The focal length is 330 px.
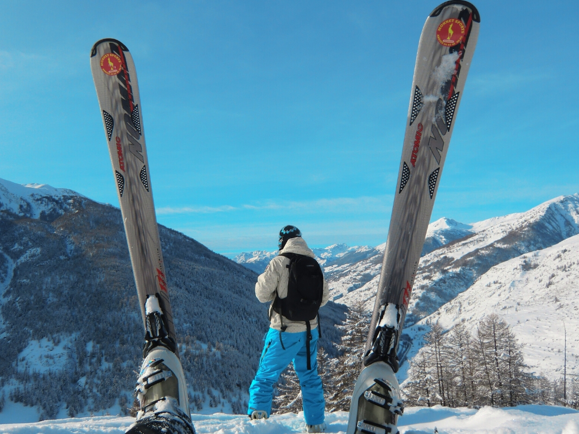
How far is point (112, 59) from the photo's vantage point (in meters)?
4.69

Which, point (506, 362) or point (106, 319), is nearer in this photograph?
point (506, 362)

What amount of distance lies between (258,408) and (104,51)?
5273 millimetres

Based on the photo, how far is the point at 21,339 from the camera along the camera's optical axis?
227 ft

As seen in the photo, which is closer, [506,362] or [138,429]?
[138,429]

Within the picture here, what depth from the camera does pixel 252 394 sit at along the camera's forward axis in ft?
12.5

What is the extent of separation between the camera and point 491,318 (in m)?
21.9

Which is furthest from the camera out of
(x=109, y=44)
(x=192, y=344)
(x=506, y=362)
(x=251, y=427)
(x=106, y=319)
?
(x=106, y=319)

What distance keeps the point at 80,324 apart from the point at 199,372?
38580 mm

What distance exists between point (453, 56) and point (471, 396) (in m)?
23.1

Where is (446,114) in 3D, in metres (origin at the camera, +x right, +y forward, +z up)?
(1.76, 3.77, 1.15)

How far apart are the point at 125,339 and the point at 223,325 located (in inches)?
779

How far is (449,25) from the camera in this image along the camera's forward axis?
12.1 ft

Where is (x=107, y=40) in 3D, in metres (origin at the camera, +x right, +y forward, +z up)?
(-2.70, 4.74, 2.60)

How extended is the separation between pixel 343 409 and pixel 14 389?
65.2 meters

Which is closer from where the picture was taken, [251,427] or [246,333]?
[251,427]

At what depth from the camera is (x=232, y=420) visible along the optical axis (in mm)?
3993

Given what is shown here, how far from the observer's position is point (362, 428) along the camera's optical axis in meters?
2.60

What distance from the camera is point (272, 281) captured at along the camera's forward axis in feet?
11.8

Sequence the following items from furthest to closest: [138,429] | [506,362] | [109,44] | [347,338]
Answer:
[506,362] → [347,338] → [109,44] → [138,429]

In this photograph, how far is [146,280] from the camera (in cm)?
426

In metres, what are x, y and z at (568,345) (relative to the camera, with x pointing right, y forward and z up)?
(53.40, 65.13, -24.77)

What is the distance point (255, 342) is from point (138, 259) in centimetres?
7241
